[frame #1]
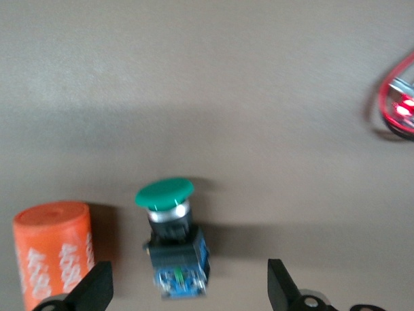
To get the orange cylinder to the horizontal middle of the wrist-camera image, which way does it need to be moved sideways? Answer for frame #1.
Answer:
right
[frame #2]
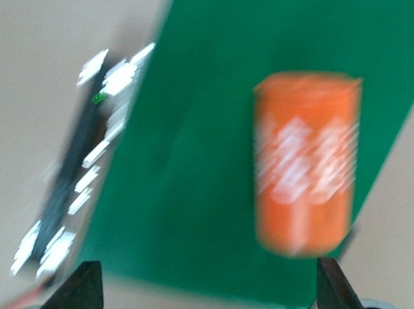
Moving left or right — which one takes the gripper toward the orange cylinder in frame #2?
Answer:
right
